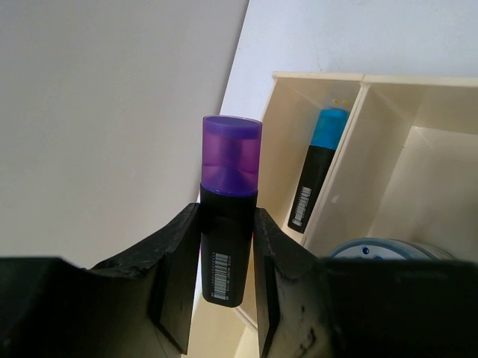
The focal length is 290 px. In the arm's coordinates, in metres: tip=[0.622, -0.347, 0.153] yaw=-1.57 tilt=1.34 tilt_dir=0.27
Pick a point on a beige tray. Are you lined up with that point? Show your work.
Beige tray: pixel (352, 145)
Spot straight below the gripper: (347, 239)
Error right in the image ≈ 0.042 m
Error up in the image ≈ 0.044 m
Image right, in the arm's axes = (cos(yaw), sin(yaw)) = (cos(-1.57), sin(-1.57)) = (0.001, -1.000)
Image up, in the arm's axes = (-sin(yaw), cos(yaw)) = (1.000, 0.001)
Move = error right × image right + error up × image up = 0.042 × (0.001, -1.000) + 0.044 × (1.000, 0.001) = (0.044, -0.042) m
Target = tip + move = (0.622, -0.347) + (0.044, -0.042) = (0.666, -0.389) m
Length of the move = √(0.044² + (-0.042)²) = 0.061 m
Lined up (within 0.02 m)? 0.061 ≥ 0.02, so no
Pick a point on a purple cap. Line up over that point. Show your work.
Purple cap: pixel (230, 190)
Spot straight below the gripper: (347, 239)
Error right in the image ≈ 0.022 m (measured in the arm's xy plane; from this camera angle, the point appears left of the landing spot)
Error up in the image ≈ 0.004 m
Image right, in the arm's axes = (cos(yaw), sin(yaw)) = (cos(-1.57), sin(-1.57)) = (0.001, -1.000)
Image up, in the arm's axes = (-sin(yaw), cos(yaw)) = (1.000, 0.001)
Move = error right × image right + error up × image up = 0.022 × (0.001, -1.000) + 0.004 × (1.000, 0.001) = (0.004, -0.022) m
Target = tip + move = (0.622, -0.347) + (0.004, -0.022) = (0.626, -0.369) m
Length of the move = √(0.004² + (-0.022)²) = 0.022 m
Already lined up (within 0.02 m)? 0.022 ≥ 0.02, so no
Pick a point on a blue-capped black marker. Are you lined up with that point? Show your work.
Blue-capped black marker: pixel (316, 173)
Spot straight below the gripper: (347, 239)
Error right in the image ≈ -0.011 m
Error up in the image ≈ 0.052 m
Image right, in the arm's axes = (cos(yaw), sin(yaw)) = (cos(-1.57), sin(-1.57)) = (0.001, -1.000)
Image up, in the arm's axes = (-sin(yaw), cos(yaw)) = (1.000, 0.001)
Move = error right × image right + error up × image up = -0.011 × (0.001, -1.000) + 0.052 × (1.000, 0.001) = (0.052, 0.011) m
Target = tip + move = (0.622, -0.347) + (0.052, 0.011) = (0.674, -0.336) m
Length of the move = √(0.052² + 0.011²) = 0.053 m
Lined up (within 0.02 m)? 0.053 ≥ 0.02, so no
